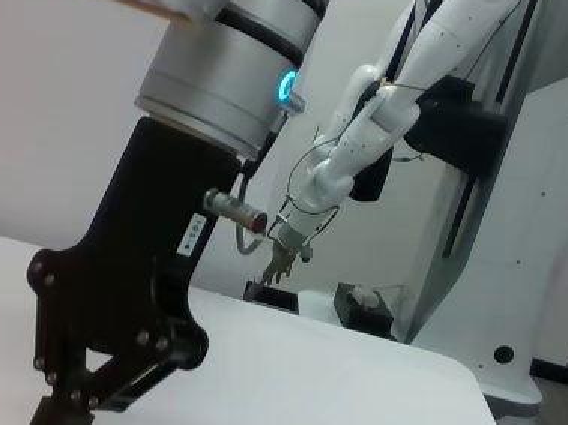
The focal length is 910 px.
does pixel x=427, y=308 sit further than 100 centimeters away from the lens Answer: yes
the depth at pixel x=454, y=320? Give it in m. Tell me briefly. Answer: Pixel x=454, y=320 sits 2.100 meters from the camera.
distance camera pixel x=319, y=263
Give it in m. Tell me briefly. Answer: Seen from the camera, pixel x=319, y=263 lies at a depth of 2.831 meters.
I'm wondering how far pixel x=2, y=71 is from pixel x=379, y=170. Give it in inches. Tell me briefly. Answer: Between pixel x=379, y=170 and pixel x=2, y=71, the distance is 54.1 inches.
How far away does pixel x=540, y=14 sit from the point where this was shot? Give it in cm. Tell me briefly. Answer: The camera sees pixel x=540, y=14 at a depth of 196.7 centimeters.
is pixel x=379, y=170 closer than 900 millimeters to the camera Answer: no
